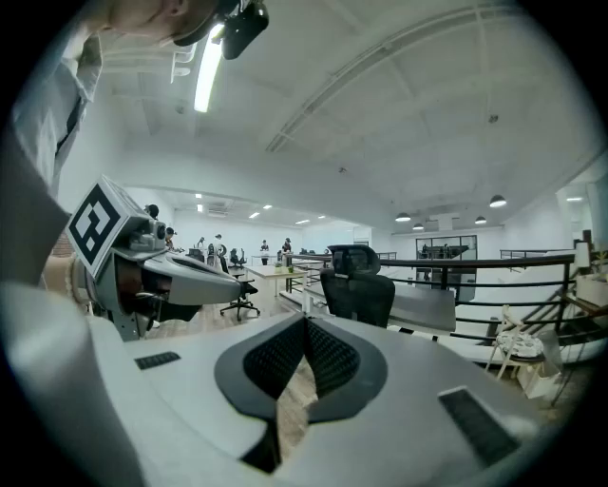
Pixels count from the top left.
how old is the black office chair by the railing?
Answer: Can't tell the chair's age from this photo.
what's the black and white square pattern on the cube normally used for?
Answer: visual tracking or pose estimation
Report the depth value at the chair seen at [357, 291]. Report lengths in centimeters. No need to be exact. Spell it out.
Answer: seventy-one centimetres
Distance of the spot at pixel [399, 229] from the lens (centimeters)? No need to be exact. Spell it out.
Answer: five hundred fifty-four centimetres
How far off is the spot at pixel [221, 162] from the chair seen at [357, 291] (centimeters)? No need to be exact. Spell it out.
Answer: three hundred eight centimetres
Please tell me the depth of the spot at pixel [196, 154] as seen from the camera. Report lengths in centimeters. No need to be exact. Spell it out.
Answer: two hundred eight centimetres
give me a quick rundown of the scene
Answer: Fisheye view of a bright, white-walled indoor workspace with ceiling lights, desks, office chairs and a dark railing. Grey gripper jaws with black textured pads fill the foreground, and another device with a black and white marker cube is on the left. Someone is close to the camera at the upper left, and several people are in the background.
